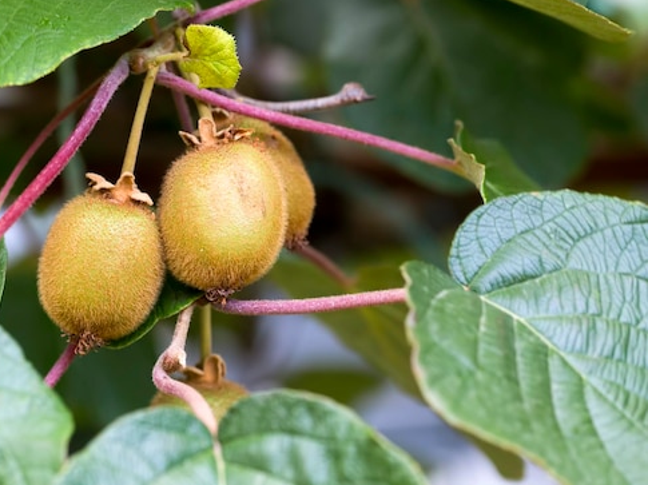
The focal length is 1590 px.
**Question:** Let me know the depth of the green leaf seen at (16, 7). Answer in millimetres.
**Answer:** 625 millimetres

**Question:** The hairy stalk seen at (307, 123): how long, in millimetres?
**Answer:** 123 millimetres

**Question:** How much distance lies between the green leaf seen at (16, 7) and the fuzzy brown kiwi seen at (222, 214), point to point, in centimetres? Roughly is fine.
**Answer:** 12 centimetres

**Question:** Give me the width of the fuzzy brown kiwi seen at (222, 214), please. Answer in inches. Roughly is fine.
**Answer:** 2 inches

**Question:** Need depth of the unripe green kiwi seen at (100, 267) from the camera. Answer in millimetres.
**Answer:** 583 millimetres

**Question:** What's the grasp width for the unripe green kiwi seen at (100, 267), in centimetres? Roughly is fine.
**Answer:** 5 centimetres

